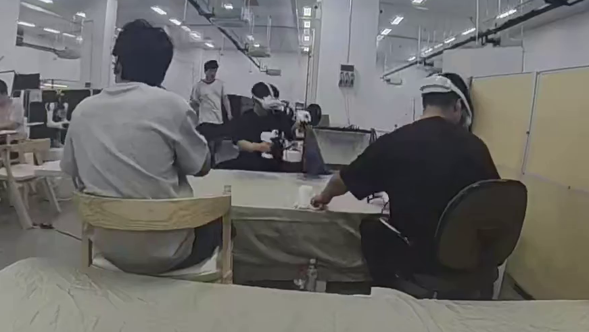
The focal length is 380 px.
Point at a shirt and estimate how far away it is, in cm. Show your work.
Location: (429, 158)
Endpoints: (389, 213), (467, 129)
Apparent span = sqrt((467 - 389)^2 + (213 - 129)^2) = 115 px
Real span: about 45.9 cm
Distance from the camera = focal length * real span / apparent span = 380 * 45.9 / 115 = 151.7 cm
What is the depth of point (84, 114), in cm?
106.1
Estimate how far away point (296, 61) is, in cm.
762.2
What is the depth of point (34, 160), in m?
3.067
